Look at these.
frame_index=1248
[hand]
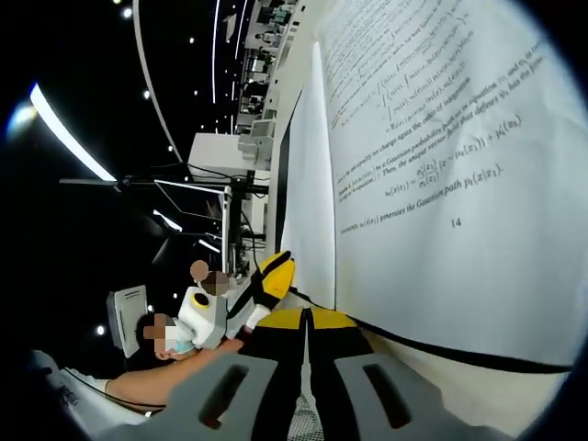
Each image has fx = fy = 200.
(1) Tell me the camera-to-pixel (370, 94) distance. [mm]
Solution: Approx. 77 millimetres.
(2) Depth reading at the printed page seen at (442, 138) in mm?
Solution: Approx. 40 millimetres.
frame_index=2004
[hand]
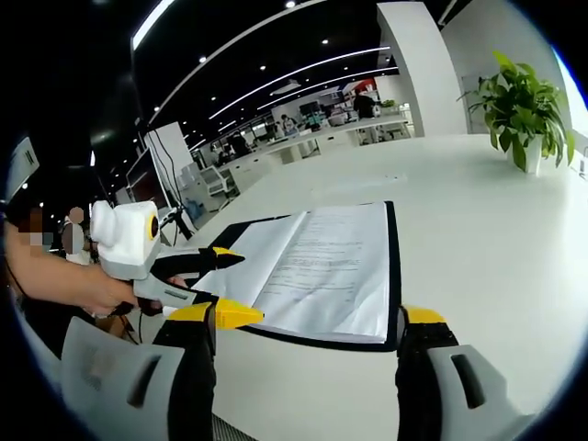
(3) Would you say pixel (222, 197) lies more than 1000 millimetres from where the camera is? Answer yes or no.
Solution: Yes.
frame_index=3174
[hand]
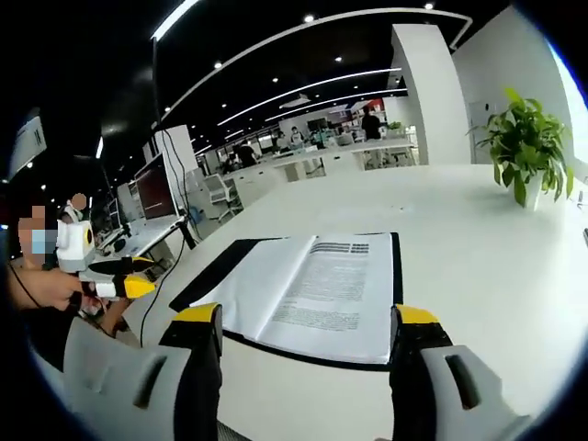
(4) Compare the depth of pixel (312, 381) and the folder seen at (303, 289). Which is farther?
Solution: The folder seen at (303, 289).
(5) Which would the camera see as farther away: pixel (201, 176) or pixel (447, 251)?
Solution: Pixel (201, 176).
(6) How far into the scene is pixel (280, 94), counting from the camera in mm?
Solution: Approx. 4474 millimetres.
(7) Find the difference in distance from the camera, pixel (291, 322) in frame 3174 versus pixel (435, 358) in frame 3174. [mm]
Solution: Approx. 196 millimetres.
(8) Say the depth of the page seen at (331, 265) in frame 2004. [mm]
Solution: Approx. 281 millimetres.
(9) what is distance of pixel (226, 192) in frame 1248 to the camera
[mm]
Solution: Approx. 529 millimetres.
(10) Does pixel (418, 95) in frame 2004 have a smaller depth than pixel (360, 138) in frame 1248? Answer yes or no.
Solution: No.
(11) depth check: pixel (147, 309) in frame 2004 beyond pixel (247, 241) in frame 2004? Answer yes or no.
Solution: No.
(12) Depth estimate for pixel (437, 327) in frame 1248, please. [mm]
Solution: Approx. 39 millimetres.
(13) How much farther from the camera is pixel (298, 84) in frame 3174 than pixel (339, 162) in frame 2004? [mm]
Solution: 3343 millimetres.
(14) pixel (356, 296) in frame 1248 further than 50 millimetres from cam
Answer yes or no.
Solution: Yes.
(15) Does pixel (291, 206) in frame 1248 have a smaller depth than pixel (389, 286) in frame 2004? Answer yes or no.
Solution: No.
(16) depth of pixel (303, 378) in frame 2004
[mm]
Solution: Approx. 156 millimetres.
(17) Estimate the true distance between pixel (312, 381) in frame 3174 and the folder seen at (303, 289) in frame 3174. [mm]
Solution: Approx. 165 millimetres.
